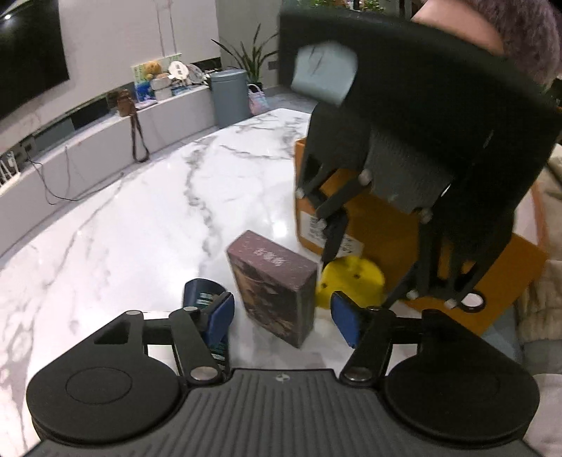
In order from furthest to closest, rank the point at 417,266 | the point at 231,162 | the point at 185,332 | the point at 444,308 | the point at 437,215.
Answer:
the point at 231,162
the point at 444,308
the point at 417,266
the point at 437,215
the point at 185,332

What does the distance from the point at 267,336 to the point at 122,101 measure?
1.632 meters

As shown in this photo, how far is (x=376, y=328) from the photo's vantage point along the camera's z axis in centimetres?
8.7

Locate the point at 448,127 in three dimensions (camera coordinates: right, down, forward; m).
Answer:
(0.036, -0.024, 0.046)

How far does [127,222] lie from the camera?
32.9 cm

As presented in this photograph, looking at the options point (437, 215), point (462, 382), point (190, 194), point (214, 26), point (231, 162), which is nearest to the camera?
point (462, 382)

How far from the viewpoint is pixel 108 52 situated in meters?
1.063

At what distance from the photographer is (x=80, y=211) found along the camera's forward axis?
1.192ft

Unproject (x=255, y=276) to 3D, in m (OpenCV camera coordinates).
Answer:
(-0.016, 0.024, 0.157)

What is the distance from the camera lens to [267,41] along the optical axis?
1751mm

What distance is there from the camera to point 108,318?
21.7 cm

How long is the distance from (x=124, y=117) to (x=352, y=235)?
1.588m

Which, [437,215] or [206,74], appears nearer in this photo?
[437,215]

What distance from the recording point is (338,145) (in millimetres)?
138

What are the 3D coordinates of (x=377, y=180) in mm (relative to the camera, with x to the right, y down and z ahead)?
(49, -29, 129)

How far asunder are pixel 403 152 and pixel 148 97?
72.99 inches

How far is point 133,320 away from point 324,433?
0.078 meters

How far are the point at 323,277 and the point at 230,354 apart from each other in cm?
9.7

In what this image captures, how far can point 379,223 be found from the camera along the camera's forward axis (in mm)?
189

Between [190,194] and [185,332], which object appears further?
[190,194]

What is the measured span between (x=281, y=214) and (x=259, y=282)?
17.1 centimetres

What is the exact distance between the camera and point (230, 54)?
66.07 inches

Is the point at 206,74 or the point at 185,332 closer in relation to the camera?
the point at 185,332
